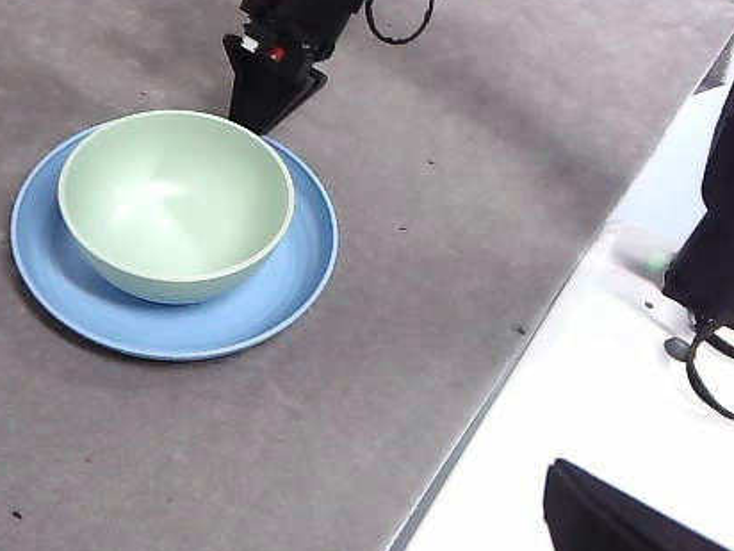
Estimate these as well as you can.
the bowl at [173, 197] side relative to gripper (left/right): Left.
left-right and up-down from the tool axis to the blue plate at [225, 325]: Left 0.6 inches / down 4.6 inches.
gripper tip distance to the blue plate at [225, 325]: 14.2 inches.
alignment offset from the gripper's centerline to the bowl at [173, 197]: Left 2.0 inches / down 2.2 inches.
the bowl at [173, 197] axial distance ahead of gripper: 16.3 inches.
